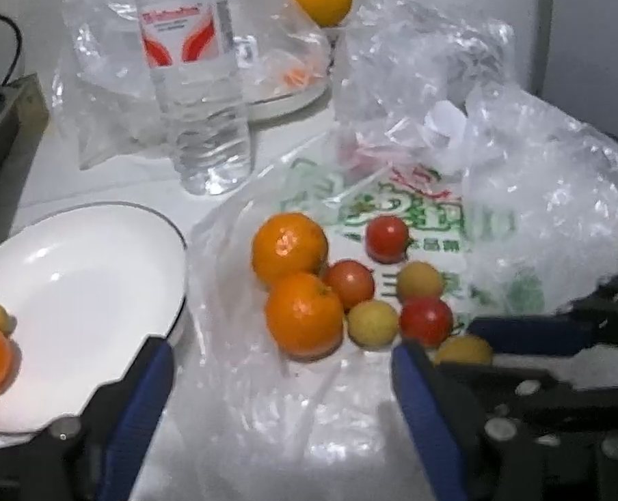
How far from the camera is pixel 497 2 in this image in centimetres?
68.3

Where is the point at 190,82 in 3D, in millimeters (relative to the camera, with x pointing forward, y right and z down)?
(263, -80, -115)

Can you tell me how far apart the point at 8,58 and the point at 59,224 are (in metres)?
0.42

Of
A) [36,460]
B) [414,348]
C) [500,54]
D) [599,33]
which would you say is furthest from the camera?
[599,33]

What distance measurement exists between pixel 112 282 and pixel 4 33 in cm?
49.6

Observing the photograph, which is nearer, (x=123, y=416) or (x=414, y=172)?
(x=123, y=416)

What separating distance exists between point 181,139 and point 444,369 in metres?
0.24

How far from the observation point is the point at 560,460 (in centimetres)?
6.8

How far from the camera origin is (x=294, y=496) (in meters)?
0.15

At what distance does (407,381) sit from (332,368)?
9.8cm

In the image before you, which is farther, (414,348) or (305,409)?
(305,409)

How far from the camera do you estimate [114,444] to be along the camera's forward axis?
7.1 centimetres

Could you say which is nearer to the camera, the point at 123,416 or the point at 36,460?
the point at 36,460

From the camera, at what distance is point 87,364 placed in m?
0.20

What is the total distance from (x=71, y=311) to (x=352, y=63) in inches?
10.28

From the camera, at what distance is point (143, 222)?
0.842ft

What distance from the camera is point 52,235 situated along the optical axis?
259 millimetres

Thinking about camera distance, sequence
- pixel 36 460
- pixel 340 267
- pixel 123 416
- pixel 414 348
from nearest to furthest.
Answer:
pixel 36 460
pixel 123 416
pixel 414 348
pixel 340 267

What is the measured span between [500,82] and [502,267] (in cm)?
14.9

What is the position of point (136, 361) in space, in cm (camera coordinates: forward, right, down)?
(9.9, -4.4, 2.9)

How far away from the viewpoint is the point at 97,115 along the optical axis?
0.35 metres

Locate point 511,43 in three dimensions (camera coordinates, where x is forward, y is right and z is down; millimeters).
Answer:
(267, 159, -157)

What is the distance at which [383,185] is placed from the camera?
0.31m
